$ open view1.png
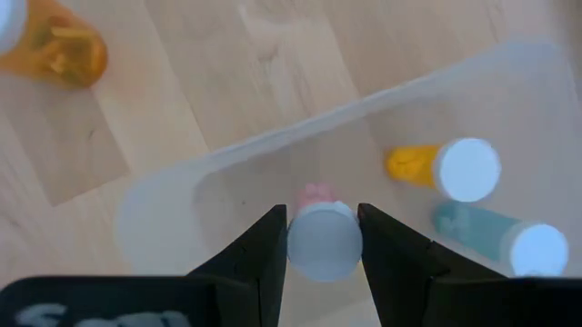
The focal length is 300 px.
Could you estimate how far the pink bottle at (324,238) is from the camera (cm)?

9.5 centimetres

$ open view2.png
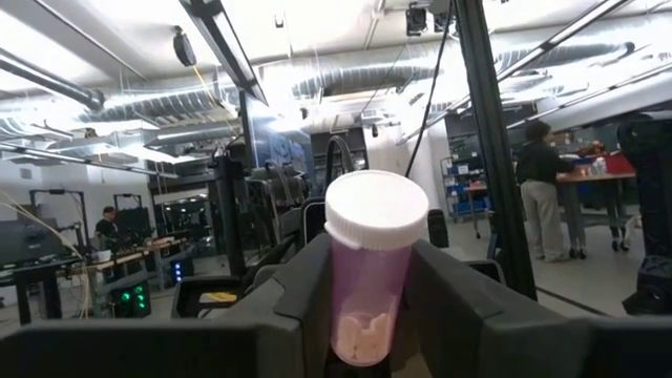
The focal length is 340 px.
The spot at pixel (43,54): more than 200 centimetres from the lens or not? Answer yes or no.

yes

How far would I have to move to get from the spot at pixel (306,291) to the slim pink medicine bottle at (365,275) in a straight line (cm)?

2.4 centimetres

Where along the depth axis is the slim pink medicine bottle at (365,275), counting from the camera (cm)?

8.9 centimetres

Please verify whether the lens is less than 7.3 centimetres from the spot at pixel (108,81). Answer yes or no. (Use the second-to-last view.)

no

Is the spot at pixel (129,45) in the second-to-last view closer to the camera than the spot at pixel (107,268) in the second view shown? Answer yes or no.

yes

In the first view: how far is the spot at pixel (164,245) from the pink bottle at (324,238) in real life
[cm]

11.6 centimetres

